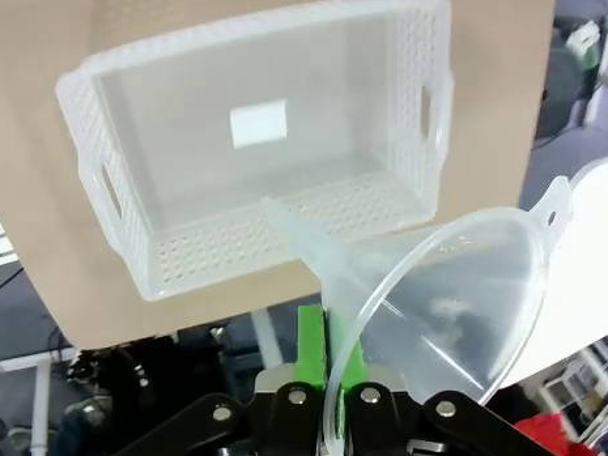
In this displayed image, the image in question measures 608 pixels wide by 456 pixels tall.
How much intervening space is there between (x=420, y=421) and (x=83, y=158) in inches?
11.46

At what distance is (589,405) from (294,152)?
360.9 centimetres

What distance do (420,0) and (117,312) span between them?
0.437m

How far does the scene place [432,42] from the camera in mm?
340

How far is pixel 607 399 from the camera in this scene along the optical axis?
275.8 centimetres

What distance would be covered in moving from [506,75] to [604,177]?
313 millimetres

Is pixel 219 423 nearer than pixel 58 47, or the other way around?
pixel 219 423

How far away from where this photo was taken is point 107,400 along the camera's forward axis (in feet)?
5.500

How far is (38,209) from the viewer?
0.394m

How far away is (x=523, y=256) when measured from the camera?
15.3 centimetres

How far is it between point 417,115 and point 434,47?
0.081 m

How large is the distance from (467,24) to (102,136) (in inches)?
13.68

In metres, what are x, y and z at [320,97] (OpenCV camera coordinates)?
(0.015, -0.118, 0.415)

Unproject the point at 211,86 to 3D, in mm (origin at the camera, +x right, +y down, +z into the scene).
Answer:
(-78, -119, 380)

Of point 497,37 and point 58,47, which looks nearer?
point 58,47

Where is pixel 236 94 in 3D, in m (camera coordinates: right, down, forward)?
(-0.059, -0.114, 0.390)

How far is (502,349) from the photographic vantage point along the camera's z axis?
0.523 ft

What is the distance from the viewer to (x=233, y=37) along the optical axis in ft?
1.000

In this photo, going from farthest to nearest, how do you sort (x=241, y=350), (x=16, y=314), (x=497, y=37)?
(x=241, y=350) > (x=16, y=314) > (x=497, y=37)

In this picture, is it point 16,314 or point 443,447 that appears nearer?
point 443,447

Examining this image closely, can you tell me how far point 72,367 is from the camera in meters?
1.659

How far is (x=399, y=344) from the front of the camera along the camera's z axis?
6.68 inches

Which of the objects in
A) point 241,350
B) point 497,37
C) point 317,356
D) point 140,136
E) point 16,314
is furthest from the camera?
point 241,350
